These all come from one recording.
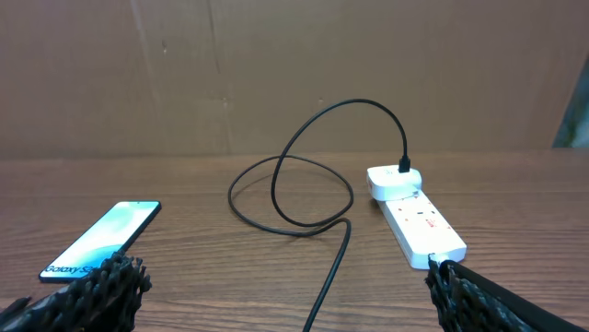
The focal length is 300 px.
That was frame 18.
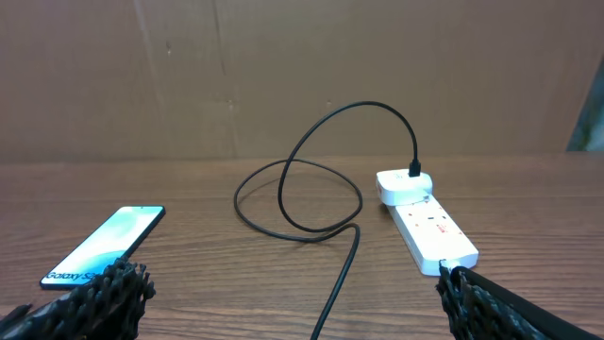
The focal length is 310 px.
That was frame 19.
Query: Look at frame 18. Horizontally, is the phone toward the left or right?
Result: left
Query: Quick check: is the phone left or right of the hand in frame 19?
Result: left
